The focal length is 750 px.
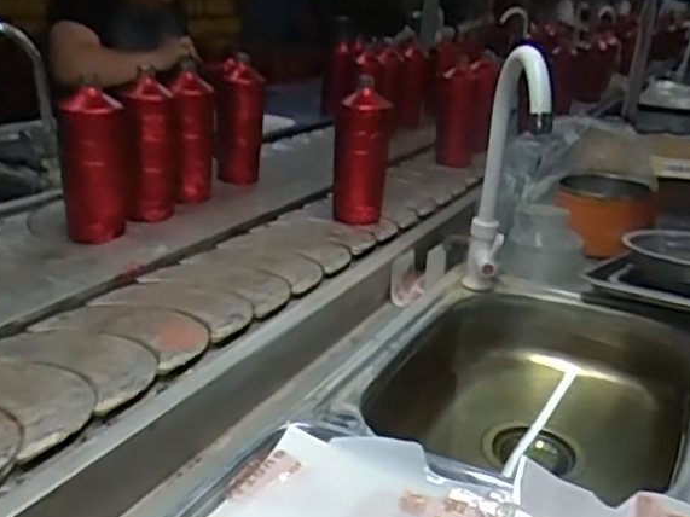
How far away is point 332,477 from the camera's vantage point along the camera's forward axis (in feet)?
1.92

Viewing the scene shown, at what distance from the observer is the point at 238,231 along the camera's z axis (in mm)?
1103

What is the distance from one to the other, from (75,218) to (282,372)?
411 millimetres

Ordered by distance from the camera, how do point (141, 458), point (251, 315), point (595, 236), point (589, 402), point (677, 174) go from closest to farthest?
point (141, 458), point (251, 315), point (589, 402), point (595, 236), point (677, 174)

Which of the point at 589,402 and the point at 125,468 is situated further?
the point at 589,402

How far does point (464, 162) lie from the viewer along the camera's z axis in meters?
1.67

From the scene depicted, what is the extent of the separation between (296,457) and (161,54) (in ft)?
5.51

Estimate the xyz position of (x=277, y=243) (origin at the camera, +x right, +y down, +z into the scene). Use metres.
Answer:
(-0.095, -0.021, 1.057)

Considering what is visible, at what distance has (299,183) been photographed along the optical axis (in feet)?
5.18

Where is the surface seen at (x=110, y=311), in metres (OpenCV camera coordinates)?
(-0.251, 0.056, 0.805)

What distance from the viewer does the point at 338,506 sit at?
21.98 inches

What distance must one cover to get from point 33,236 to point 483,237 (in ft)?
1.98

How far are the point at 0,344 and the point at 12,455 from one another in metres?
0.20

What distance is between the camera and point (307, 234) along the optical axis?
1.11 m

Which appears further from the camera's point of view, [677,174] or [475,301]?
[677,174]

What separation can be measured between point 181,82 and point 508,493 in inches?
32.94

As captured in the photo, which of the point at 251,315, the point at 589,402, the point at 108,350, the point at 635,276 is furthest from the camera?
the point at 635,276

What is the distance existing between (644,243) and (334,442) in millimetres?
656

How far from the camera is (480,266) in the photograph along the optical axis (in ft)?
3.18

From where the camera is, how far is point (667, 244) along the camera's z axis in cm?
111.1

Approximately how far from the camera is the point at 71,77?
1826mm

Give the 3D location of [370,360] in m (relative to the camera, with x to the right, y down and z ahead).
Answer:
(0.027, 0.108, 0.797)
